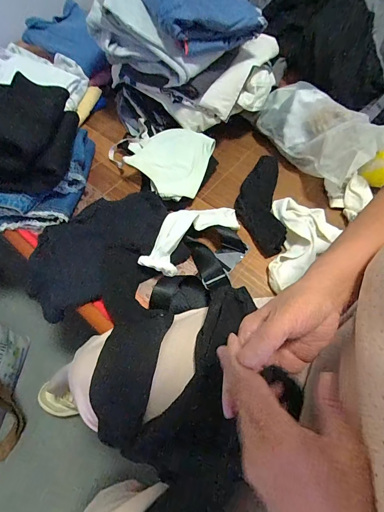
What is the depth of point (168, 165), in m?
0.63
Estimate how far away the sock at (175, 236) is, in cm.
56.9
